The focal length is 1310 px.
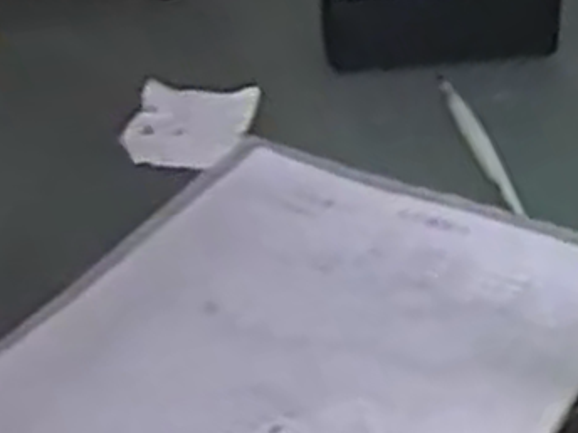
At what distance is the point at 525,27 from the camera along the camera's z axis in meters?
0.729

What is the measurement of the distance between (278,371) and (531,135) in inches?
12.11

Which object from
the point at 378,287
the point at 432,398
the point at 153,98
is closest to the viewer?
the point at 432,398

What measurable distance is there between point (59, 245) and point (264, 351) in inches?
10.26

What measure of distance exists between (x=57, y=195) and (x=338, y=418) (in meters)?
0.273

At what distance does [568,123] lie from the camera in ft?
2.511

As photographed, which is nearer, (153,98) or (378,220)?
(378,220)

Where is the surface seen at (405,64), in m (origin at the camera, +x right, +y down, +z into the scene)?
(0.066, -0.085, 0.740)

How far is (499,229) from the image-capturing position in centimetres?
59.6

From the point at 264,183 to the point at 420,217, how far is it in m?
0.076

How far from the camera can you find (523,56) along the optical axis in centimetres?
74.1

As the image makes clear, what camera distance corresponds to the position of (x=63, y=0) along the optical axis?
2.736 ft

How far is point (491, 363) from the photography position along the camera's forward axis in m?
0.522

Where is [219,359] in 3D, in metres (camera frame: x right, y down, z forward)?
(-0.028, 0.057, 0.528)

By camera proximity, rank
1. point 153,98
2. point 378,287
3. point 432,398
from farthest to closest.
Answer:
point 153,98 → point 378,287 → point 432,398

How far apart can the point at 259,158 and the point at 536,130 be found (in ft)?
0.663

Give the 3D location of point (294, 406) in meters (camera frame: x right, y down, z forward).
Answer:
(0.002, 0.073, 0.506)

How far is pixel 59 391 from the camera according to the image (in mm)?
521

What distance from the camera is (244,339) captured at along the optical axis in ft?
1.762

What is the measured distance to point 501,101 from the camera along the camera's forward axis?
75.5cm

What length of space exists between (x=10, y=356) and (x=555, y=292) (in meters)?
0.227

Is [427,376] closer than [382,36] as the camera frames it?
Yes

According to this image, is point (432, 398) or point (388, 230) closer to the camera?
point (432, 398)
